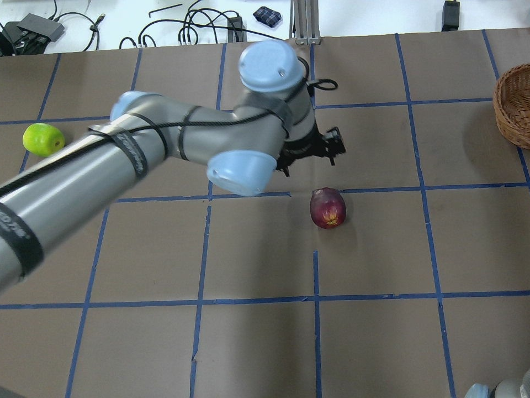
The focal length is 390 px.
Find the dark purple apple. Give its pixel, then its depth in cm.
(328, 208), 79.0 cm
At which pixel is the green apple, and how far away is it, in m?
(41, 140), 0.904 m
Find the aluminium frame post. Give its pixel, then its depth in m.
(304, 22), 0.999 m
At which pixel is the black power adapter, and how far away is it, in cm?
(450, 10), 116.8 cm
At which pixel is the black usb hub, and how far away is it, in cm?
(32, 35), 123.0 cm
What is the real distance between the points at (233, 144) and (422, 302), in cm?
52.1
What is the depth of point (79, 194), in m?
0.37
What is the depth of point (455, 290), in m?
0.78
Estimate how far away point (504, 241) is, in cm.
81.2
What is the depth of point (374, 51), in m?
1.04
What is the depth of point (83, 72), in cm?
108.3
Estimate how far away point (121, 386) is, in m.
0.74
